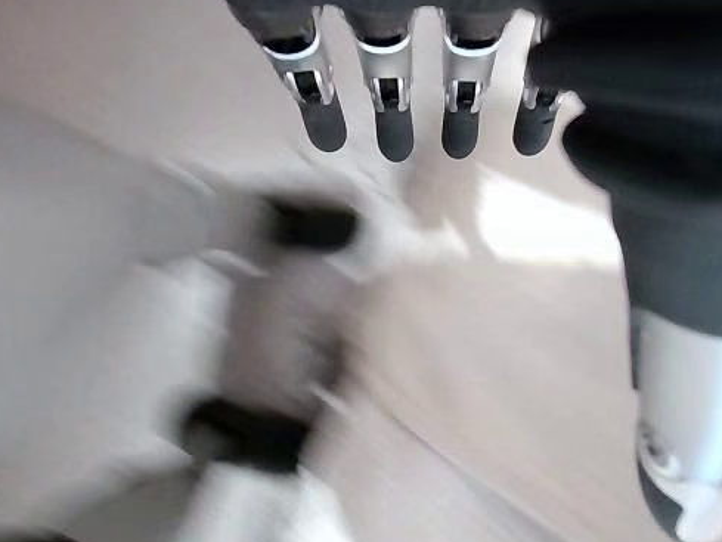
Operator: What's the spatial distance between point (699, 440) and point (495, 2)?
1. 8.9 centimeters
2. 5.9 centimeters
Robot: 1. 8.9 centimeters
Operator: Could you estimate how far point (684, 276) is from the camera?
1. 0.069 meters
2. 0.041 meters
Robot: 1. 0.069 meters
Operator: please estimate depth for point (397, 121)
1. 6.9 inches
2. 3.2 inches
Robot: 1. 6.9 inches
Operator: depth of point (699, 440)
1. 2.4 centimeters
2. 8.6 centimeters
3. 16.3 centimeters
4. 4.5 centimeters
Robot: 2. 8.6 centimeters
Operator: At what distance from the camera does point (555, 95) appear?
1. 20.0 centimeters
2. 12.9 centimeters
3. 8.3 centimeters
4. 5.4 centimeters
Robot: 2. 12.9 centimeters
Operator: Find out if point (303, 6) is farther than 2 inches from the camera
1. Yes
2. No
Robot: 1. Yes
